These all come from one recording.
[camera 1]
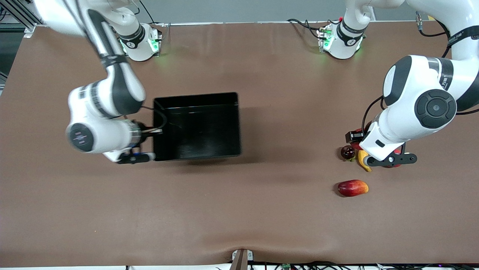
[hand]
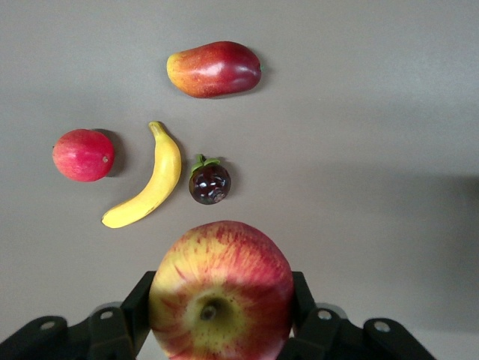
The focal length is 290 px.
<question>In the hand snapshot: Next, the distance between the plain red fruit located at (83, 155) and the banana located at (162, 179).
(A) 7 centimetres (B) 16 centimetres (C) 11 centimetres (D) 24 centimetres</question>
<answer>(C)</answer>
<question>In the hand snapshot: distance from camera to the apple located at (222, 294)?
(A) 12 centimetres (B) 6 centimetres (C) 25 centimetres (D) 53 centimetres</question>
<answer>(A)</answer>
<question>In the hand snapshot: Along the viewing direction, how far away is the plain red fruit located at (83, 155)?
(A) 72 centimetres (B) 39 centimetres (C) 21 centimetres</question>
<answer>(B)</answer>
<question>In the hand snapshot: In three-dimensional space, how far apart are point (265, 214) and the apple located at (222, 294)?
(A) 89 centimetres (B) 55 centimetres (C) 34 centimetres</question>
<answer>(C)</answer>
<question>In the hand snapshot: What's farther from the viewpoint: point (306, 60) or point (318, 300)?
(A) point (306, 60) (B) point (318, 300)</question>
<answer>(B)</answer>
